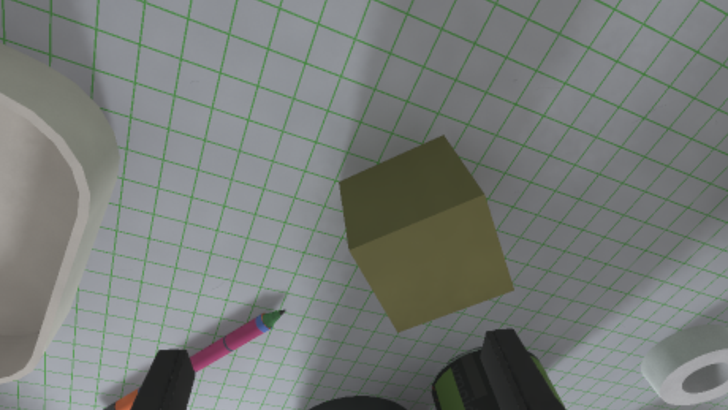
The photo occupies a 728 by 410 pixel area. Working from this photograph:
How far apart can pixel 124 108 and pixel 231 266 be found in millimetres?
89

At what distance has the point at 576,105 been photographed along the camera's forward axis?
7.47 inches

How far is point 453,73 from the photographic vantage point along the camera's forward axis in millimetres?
175

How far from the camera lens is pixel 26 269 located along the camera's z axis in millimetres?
195

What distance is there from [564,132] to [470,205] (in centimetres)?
7.7

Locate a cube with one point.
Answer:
[423,235]

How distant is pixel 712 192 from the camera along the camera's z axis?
22.5cm

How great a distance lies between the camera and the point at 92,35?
150 mm

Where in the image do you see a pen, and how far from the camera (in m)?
(206,356), 0.235 m

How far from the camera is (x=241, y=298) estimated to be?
22.6cm

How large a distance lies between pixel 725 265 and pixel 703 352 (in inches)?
2.26

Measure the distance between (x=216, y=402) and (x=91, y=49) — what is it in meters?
0.223

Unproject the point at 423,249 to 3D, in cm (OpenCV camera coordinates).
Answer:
(2.1, 1.6, 15.6)

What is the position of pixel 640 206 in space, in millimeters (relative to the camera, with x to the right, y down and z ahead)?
(139, 1, 224)

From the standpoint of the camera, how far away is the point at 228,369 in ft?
0.839

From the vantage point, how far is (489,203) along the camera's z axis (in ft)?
0.695
